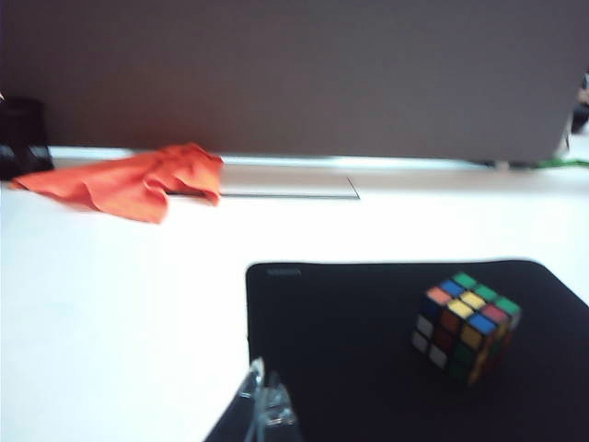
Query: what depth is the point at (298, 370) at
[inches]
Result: about 13.2in
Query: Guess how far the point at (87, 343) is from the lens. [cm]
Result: about 34.7cm
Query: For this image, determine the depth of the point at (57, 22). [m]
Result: about 0.571m
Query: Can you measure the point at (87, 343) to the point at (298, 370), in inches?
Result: about 6.9in
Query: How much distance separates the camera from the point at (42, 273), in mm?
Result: about 419mm
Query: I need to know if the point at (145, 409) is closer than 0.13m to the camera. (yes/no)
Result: no
